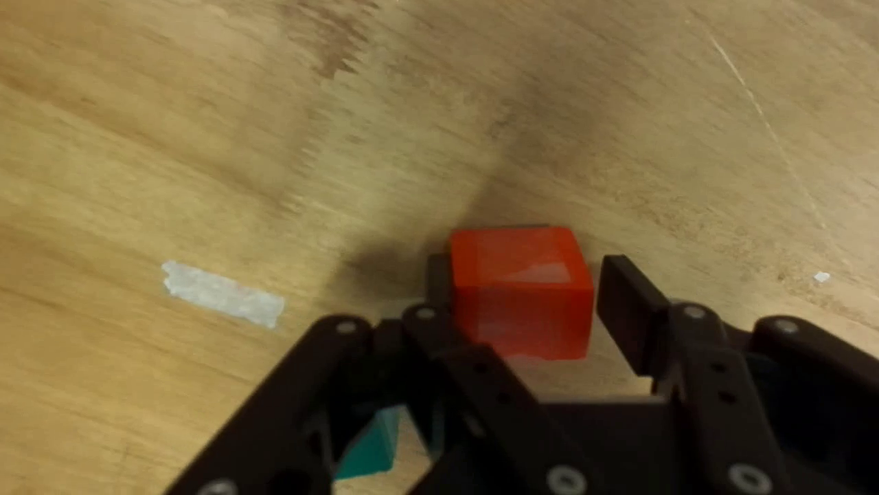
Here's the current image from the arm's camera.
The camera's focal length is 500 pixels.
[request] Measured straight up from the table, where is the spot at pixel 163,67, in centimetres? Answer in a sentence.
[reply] It's 0.0 cm up.
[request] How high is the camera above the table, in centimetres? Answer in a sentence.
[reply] It's 16.2 cm up.
